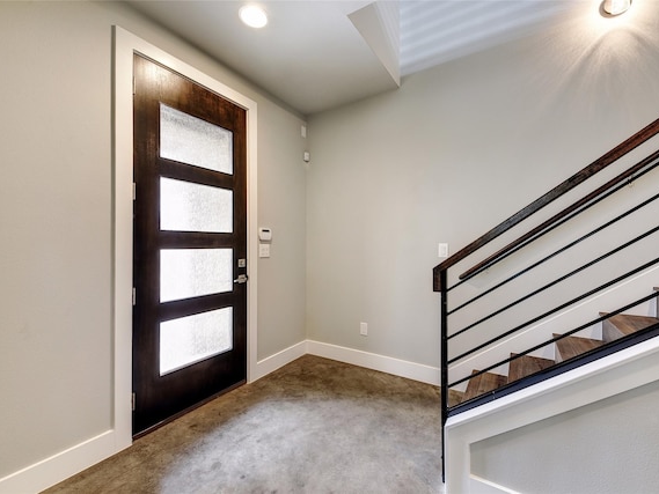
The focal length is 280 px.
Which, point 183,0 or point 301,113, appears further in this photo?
point 301,113

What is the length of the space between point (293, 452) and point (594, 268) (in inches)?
88.9

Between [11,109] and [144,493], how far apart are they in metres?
1.95

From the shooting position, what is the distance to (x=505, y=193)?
6.76ft

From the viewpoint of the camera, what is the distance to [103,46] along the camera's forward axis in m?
1.65

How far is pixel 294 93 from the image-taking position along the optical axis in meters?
2.66

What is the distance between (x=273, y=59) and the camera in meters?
2.20

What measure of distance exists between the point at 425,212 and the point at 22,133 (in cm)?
254

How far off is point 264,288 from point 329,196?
117 cm

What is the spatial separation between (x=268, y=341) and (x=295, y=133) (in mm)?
2155

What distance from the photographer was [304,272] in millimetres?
3122

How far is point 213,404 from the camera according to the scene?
2.16 meters

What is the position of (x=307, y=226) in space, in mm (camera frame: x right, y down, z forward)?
(-233, -234, 3125)

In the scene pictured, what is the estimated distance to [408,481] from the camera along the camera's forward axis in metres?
1.41

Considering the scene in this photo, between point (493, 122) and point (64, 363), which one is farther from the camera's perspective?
point (493, 122)

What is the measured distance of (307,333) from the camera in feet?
10.3

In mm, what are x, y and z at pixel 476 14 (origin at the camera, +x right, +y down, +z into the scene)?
(1161, -1825, 2125)

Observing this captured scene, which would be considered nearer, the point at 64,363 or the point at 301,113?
the point at 64,363

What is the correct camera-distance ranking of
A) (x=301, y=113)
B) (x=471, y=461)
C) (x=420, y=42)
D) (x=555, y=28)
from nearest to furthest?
(x=471, y=461), (x=555, y=28), (x=420, y=42), (x=301, y=113)

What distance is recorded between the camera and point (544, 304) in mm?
1924

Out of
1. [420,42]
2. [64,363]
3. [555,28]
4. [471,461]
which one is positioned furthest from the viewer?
[420,42]

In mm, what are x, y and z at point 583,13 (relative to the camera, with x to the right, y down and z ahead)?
(1728, -1588, 1808)

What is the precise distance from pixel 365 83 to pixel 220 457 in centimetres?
297
